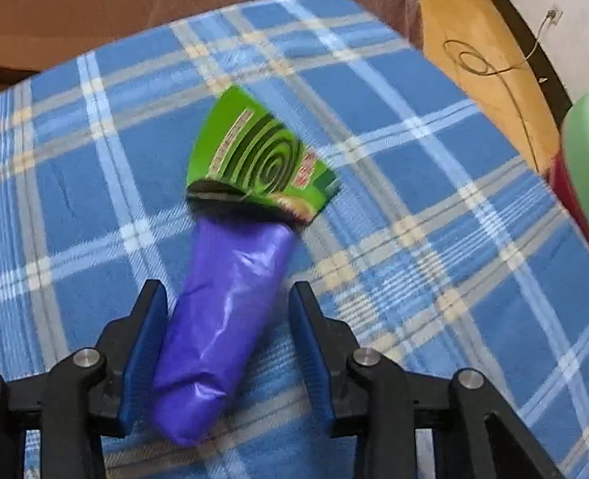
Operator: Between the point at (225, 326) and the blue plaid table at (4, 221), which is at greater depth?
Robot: blue plaid table
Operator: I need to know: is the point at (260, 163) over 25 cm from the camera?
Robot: no
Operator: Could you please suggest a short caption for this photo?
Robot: Gripper reaching for a purple object
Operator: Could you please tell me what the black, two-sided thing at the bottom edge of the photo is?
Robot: A robot gripper
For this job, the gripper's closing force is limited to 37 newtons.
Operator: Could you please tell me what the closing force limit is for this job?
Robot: The closing force limit is 37 newtons.
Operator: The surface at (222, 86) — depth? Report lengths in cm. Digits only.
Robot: 17.7
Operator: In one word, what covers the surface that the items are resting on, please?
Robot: Tablecloth
